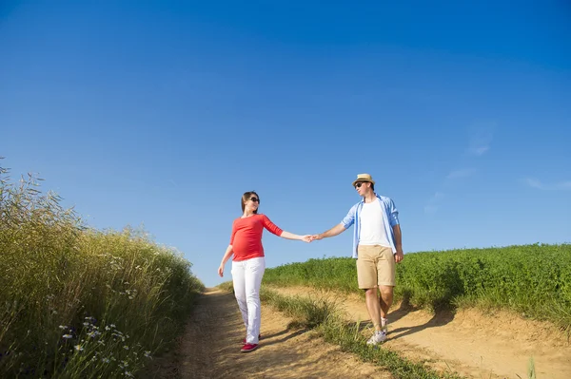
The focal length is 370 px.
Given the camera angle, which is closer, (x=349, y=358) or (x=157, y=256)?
(x=349, y=358)

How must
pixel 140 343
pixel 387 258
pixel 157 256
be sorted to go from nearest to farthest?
pixel 140 343 < pixel 387 258 < pixel 157 256

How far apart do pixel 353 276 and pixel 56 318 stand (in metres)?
11.1

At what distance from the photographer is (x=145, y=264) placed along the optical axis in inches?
331

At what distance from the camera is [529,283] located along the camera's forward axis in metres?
7.54

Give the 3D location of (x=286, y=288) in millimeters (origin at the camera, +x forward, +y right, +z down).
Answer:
(19719, 76, 5272)

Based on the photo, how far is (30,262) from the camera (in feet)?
14.7

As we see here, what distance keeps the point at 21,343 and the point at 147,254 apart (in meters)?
6.41

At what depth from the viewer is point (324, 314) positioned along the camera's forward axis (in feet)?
23.5

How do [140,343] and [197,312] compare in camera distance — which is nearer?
[140,343]

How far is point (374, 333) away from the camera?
6.29 m

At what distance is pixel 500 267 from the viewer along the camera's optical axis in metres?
8.10

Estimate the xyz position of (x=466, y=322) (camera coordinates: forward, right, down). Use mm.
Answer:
(7898, 3868, 2843)

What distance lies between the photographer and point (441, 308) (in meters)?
8.82

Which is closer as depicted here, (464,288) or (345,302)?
(464,288)

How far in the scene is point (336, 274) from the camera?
16125mm

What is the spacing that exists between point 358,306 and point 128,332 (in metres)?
7.66

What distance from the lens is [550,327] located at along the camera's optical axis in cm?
654

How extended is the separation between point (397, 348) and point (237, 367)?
8.80 feet

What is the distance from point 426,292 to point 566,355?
3.52 metres

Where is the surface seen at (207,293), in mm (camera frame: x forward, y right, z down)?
(23719, -4970, 6647)

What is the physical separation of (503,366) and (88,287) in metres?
6.31

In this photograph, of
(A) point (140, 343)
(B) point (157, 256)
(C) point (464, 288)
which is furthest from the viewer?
(B) point (157, 256)
